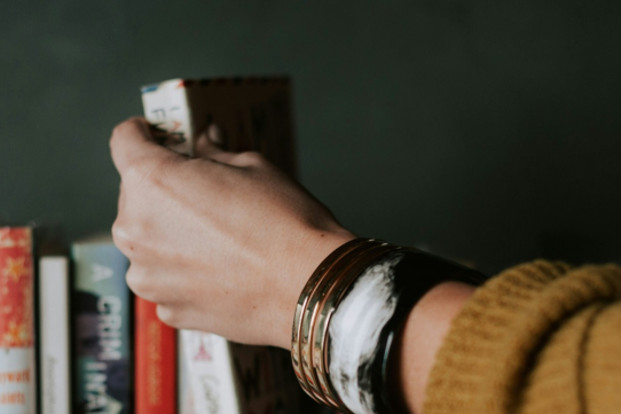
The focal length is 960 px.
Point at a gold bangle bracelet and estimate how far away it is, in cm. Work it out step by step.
Position in the image: (323, 313)
Endpoints: (304, 389), (353, 240)
Apparent size = sqrt((353 - 304)^2 + (389 - 240)^2) = 157 px
Real size: about 6.3 cm
Distance from the camera = focal length * real size / apparent size = 960 * 6.3 / 157 = 38.5 cm
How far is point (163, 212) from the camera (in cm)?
43.8
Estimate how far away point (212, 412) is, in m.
0.500
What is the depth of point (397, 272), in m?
0.371
